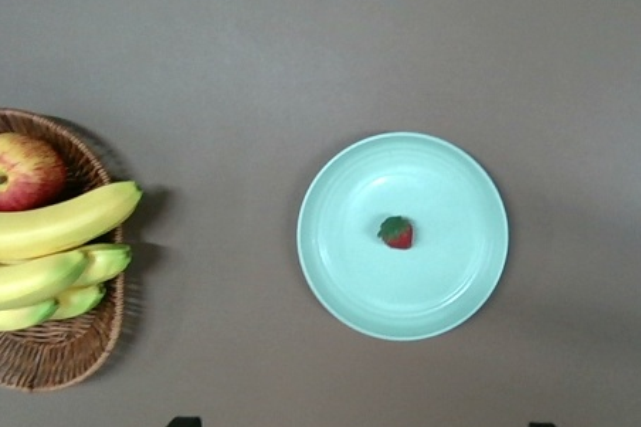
Looking at the picture, what's the actual width of the plate at pixel (416, 292)? Measure in millimetres. 198
Quick check: how far is the red strawberry at pixel (397, 231) from the plate at pixel (416, 292)? Measure in millimetres. 70
